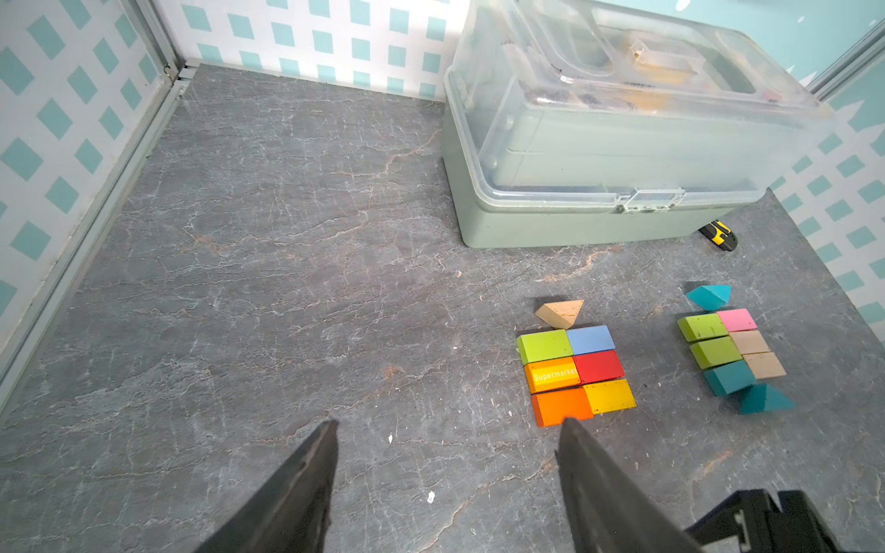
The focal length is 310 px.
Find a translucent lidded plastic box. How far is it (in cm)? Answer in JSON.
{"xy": [623, 144], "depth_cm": 31.3}
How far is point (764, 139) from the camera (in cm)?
34.9
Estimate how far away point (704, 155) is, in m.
0.349
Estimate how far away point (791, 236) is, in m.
0.600
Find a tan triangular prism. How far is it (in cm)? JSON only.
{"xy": [560, 312], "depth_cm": 37.1}
